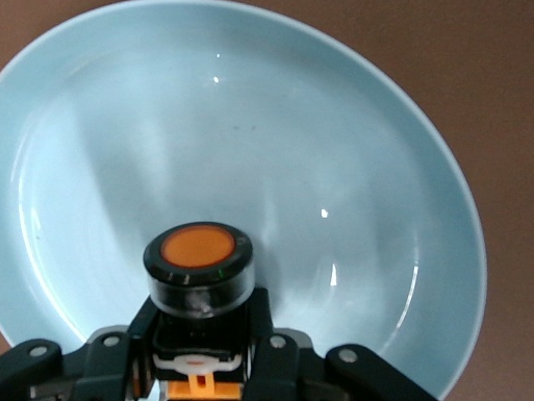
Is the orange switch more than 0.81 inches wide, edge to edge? Yes
